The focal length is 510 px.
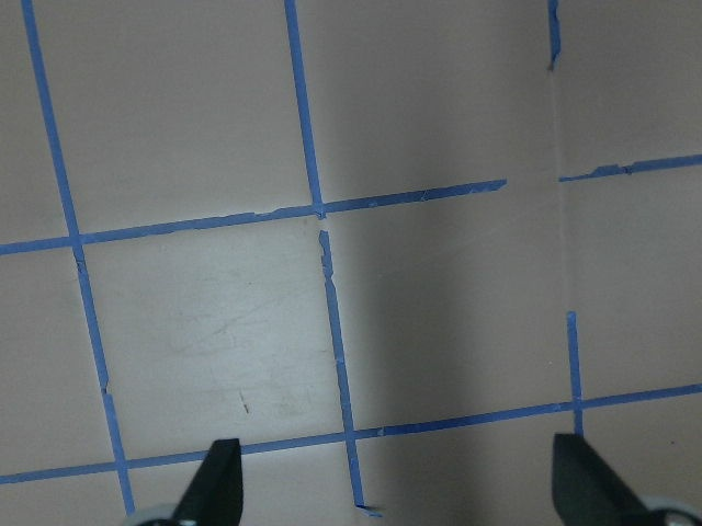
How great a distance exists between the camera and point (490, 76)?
1.607 feet

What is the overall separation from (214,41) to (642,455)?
0.614 m

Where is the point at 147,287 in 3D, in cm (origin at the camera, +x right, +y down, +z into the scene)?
(-20.7, 2.3, 51.0)

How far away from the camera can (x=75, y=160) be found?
0.491 meters

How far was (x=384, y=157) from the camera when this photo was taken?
19.61 inches

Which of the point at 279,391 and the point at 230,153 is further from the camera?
the point at 279,391

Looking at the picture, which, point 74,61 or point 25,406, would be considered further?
point 25,406

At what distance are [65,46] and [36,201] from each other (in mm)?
149

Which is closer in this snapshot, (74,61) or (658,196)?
(74,61)

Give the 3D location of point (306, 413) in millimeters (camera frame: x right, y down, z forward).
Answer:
(-50, 156, 533)

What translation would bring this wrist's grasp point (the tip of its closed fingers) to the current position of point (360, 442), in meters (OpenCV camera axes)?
(-0.006, 0.130, 0.379)

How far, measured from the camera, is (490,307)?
0.522 meters

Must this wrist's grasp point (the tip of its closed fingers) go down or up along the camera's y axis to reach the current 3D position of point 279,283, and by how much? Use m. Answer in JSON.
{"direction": "up", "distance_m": 0.039}

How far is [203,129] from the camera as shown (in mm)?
490

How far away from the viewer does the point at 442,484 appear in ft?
1.799

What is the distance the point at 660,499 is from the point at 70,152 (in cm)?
71.7

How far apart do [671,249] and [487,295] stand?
0.637ft

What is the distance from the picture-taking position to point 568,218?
511 millimetres

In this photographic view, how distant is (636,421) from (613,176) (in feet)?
0.861

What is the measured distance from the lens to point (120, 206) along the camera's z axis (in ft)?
1.634

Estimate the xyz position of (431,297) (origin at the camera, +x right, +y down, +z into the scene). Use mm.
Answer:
(79, 33, 519)

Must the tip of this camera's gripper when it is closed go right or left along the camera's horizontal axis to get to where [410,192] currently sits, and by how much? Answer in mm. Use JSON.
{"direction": "right", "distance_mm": 44}

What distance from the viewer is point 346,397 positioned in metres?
0.532

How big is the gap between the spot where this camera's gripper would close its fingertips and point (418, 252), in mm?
363

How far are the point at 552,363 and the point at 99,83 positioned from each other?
529 mm
